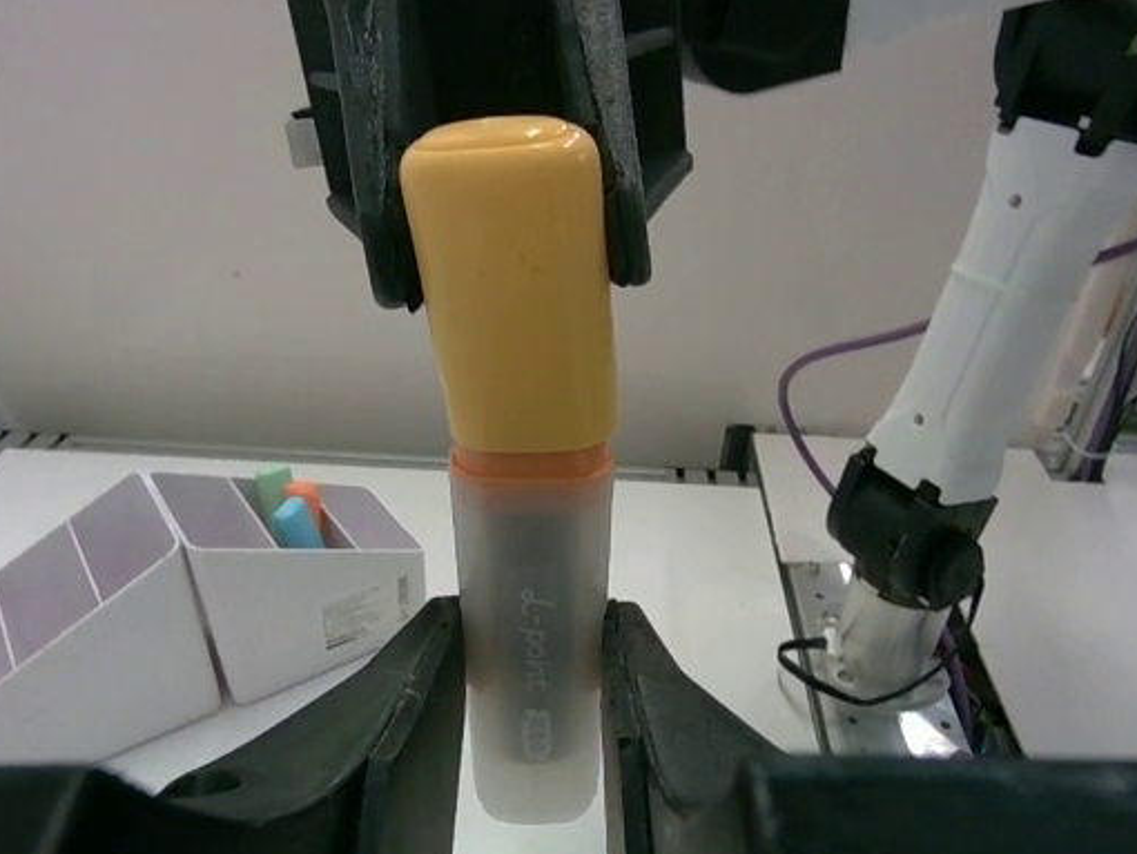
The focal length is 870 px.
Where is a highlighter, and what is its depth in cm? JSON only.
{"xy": [500, 190], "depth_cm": 9.8}
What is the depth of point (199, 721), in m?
0.548
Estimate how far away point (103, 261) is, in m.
0.773
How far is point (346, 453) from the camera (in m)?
0.836
